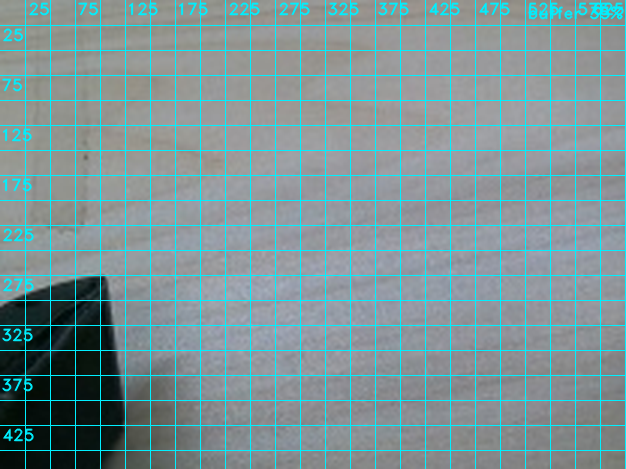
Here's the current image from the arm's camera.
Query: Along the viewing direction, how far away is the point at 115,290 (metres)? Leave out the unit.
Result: 0.110
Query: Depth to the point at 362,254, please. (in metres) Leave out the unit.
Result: 0.108
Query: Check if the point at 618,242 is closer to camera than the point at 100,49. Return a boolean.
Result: True
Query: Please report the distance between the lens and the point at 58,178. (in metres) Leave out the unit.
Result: 0.121
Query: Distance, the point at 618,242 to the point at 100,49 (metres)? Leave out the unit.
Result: 0.105
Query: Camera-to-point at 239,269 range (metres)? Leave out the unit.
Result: 0.109
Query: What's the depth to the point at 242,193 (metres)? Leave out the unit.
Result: 0.116
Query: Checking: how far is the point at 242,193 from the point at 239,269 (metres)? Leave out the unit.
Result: 0.015
